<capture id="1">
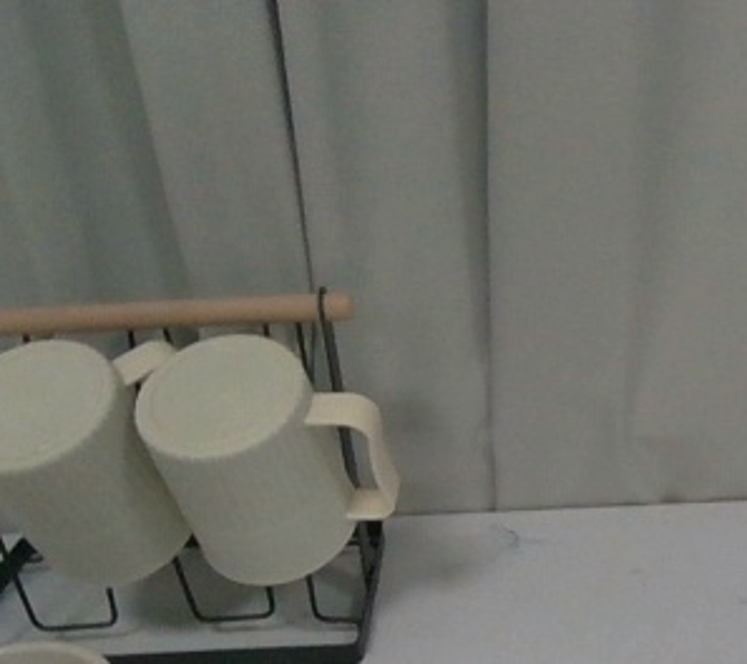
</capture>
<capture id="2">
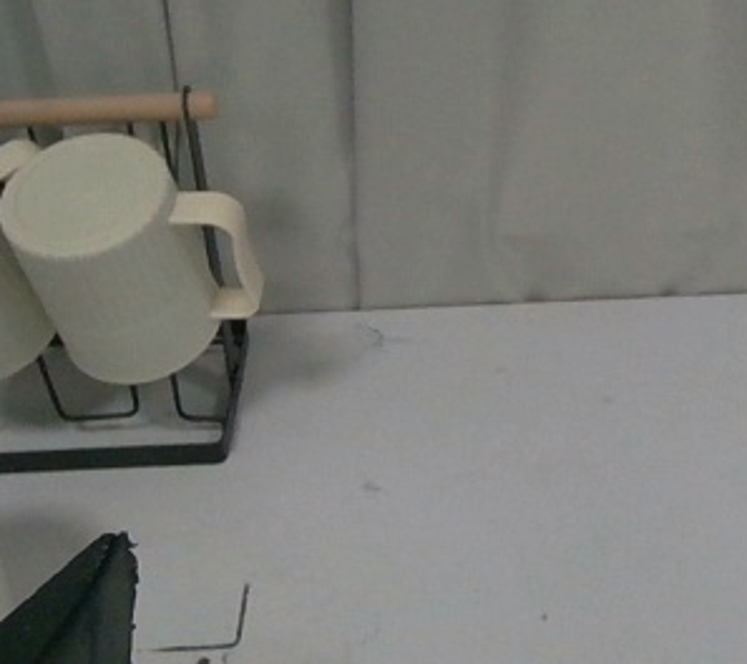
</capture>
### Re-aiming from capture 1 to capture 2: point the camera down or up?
Down.

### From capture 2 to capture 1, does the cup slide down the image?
Yes.

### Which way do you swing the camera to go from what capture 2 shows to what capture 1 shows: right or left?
Left.

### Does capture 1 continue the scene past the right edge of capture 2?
No.

